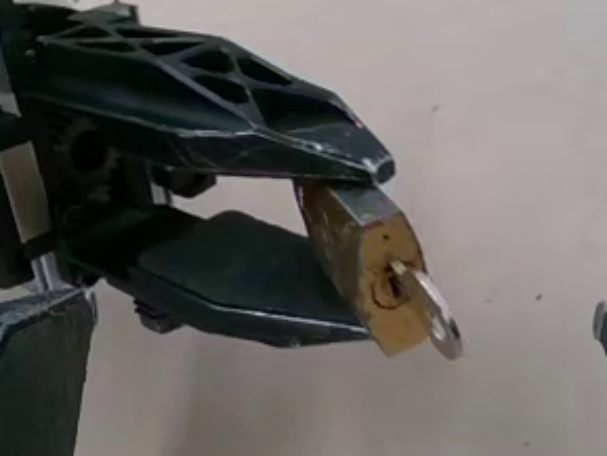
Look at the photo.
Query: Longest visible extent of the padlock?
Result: About 3.0 centimetres.
